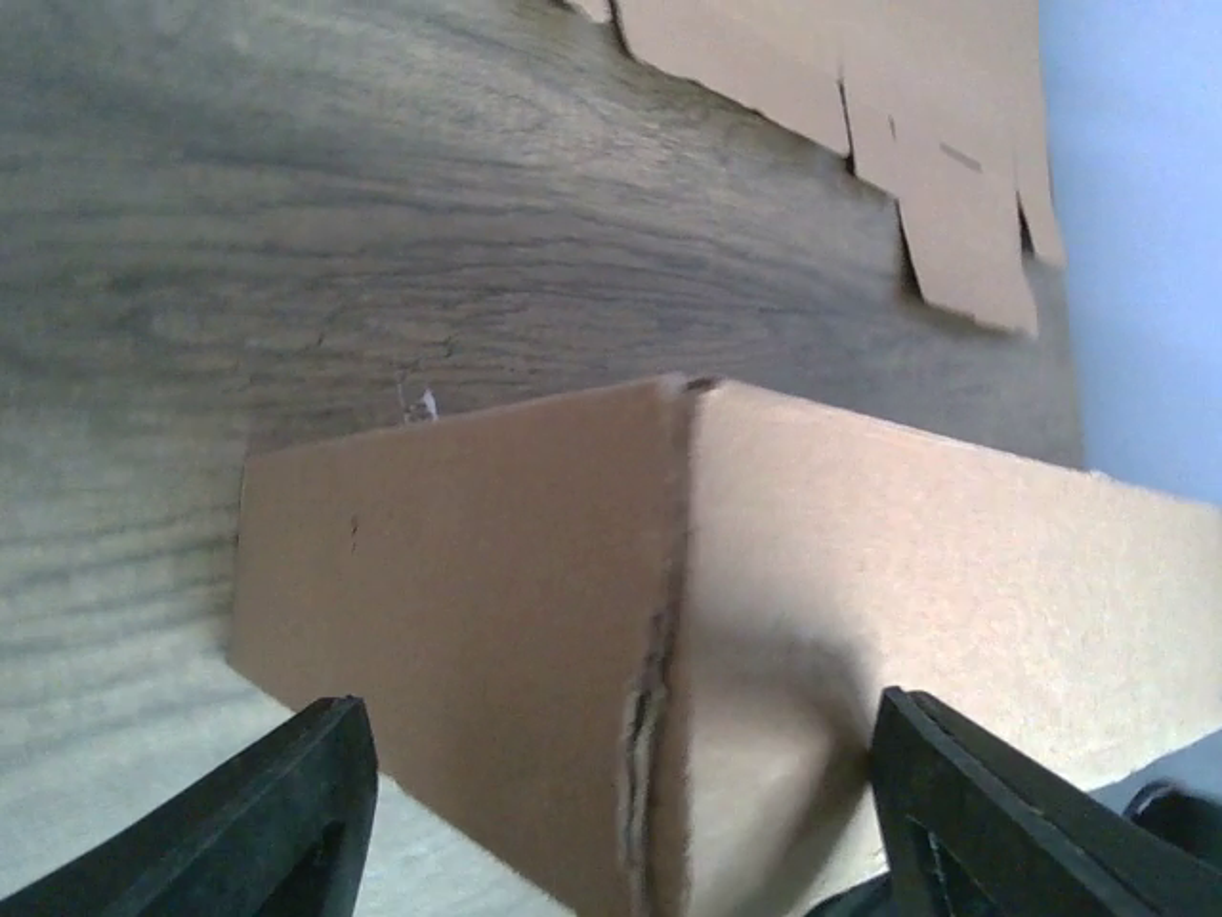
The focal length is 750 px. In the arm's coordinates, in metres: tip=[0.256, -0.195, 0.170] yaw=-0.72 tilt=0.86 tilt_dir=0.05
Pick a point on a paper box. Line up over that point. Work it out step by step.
Paper box: at (621, 612)
Going straight down, the gripper lands at: (623, 737)
Offset right in the image ≈ -0.010 m
Offset up in the image ≈ 0.017 m
Image right, in the arm's axes = (cos(yaw), sin(yaw)) = (cos(-0.72), sin(-0.72)) = (0.752, -0.659)
Image up, in the arm's axes = (-sin(yaw), cos(yaw)) = (0.659, 0.752)
Move = offset right × image right + offset up × image up = -0.010 × (0.752, -0.659) + 0.017 × (0.659, 0.752) = (0.004, 0.019) m
Goal = tip + move = (0.256, -0.195) + (0.004, 0.019) = (0.260, -0.176) m
Distance to move = √(0.004² + 0.019²) = 0.019 m
Already lined up (within 0.02 m)? 0.019 < 0.02, so yes
